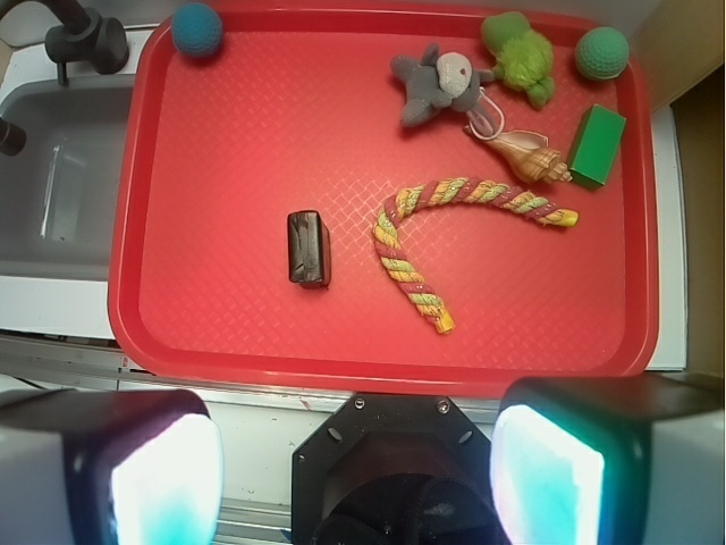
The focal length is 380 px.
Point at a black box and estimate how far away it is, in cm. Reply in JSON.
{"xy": [307, 246], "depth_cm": 25.3}
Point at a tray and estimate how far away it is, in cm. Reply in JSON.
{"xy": [204, 136], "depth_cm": 30.7}
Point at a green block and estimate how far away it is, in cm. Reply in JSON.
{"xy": [597, 145], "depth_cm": 27.9}
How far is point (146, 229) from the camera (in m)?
0.302
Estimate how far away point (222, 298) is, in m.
0.295
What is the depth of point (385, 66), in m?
0.307
